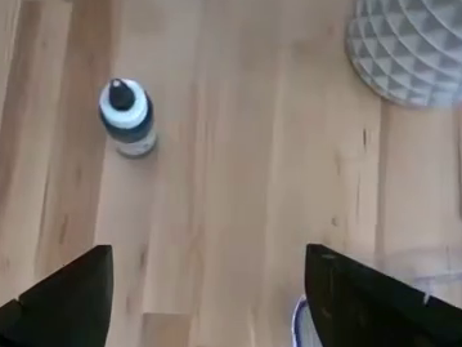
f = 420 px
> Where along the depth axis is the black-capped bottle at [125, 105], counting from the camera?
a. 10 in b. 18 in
a
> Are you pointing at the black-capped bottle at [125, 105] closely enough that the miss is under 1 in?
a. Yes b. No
b
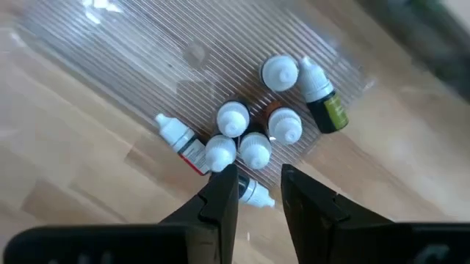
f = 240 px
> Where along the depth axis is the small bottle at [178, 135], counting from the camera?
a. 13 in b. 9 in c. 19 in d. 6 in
d
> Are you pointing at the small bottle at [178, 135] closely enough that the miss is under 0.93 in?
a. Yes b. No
b
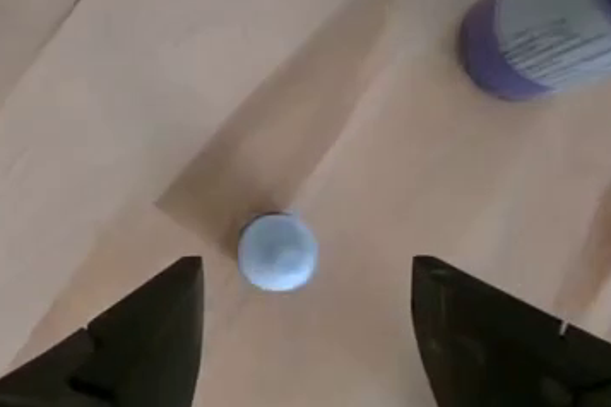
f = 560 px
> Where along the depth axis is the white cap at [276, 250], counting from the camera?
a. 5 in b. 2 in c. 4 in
a
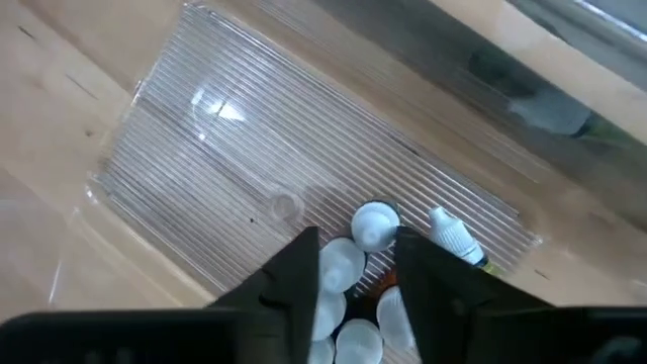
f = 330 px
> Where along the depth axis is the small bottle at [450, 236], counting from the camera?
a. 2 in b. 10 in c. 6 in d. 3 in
c
